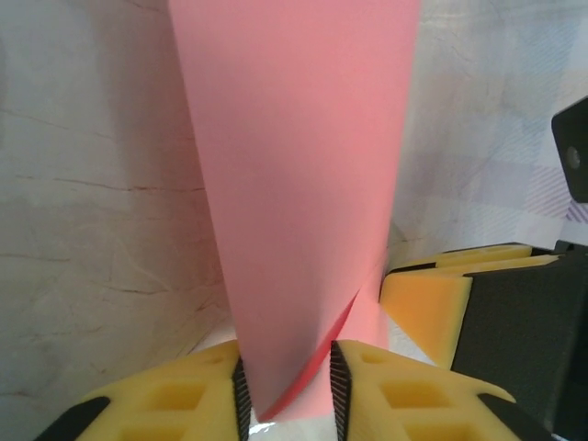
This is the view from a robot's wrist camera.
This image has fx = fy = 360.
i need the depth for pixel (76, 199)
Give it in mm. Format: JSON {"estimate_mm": 67}
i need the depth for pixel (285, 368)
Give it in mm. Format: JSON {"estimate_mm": 94}
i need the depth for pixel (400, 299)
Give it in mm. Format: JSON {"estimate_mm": 143}
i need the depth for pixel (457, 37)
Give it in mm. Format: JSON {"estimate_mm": 160}
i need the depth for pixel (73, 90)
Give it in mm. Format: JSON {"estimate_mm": 62}
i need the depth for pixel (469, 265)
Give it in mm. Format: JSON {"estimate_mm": 142}
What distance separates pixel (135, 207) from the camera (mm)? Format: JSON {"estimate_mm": 75}
